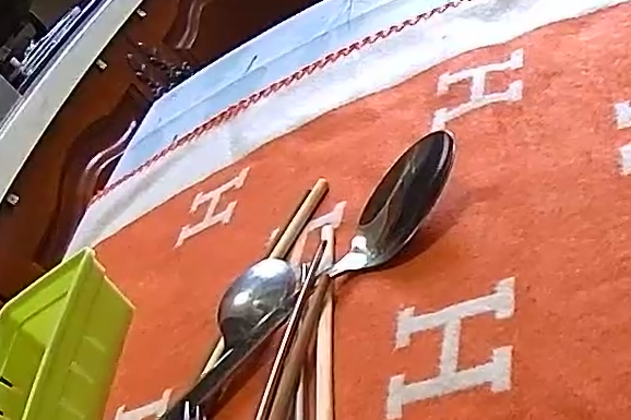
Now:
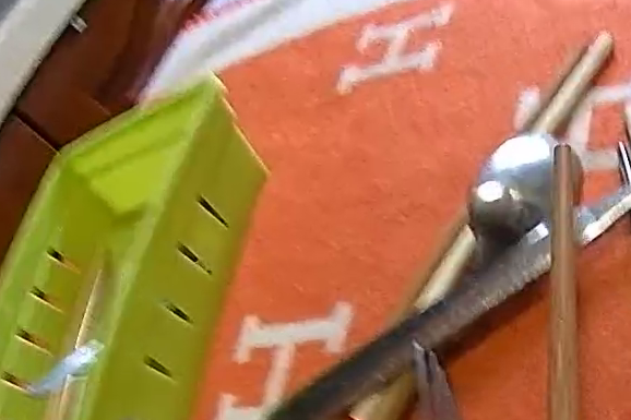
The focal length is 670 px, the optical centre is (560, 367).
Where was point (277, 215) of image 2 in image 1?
[137, 338]
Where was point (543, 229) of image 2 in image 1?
[266, 320]
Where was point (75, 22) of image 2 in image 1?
[9, 197]
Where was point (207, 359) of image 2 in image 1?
out of view
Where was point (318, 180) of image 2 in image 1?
[160, 311]
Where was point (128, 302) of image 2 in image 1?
[37, 399]
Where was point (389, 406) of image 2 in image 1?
out of view
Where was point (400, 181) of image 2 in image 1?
[201, 305]
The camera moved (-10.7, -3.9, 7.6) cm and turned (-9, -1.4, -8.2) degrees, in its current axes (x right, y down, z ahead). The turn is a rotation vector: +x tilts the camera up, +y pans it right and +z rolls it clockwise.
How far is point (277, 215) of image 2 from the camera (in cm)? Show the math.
In image 1: (137, 338)
Lens distortion: too large to triangulate
Depth ~ 22.8 cm
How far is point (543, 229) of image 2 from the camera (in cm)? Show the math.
In image 1: (266, 320)
Lens distortion: too large to triangulate
Depth ~ 17.7 cm
